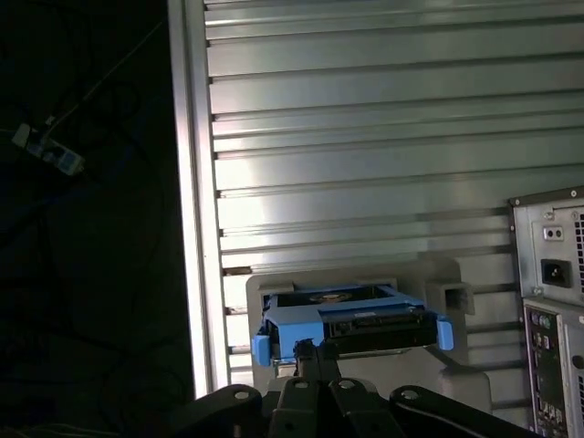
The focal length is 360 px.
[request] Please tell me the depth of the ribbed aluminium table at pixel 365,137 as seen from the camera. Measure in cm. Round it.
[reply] 37
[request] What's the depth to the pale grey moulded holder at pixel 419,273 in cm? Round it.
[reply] 36
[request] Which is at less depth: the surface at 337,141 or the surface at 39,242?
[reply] surface at 337,141
